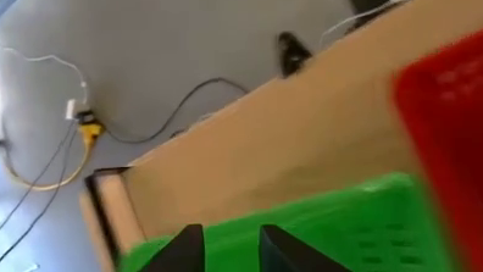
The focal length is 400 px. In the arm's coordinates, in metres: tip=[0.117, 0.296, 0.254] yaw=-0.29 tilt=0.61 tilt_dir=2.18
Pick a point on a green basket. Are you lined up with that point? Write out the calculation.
Green basket: pixel (367, 225)
Going straight down, the gripper lands at: (330, 212)
Error right in the picture ≈ 0.024 m
Error up in the picture ≈ -0.001 m
Picture right, in the arm's axes = (cos(yaw), sin(yaw)) = (cos(-0.29), sin(-0.29)) = (0.958, -0.286)
Picture up, in the arm's axes = (-sin(yaw), cos(yaw)) = (0.286, 0.958)
Move = error right * picture right + error up * picture up = 0.024 * (0.958, -0.286) + (-0.001) * (0.286, 0.958) = (0.023, -0.008) m
Goal = tip + move = (0.117, 0.296) + (0.023, -0.008) = (0.140, 0.288) m
Distance to move = sqrt(0.023^2 + (-0.008)^2) = 0.024 m
Lined up (within 0.02 m)? 0.024 >= 0.02, so no
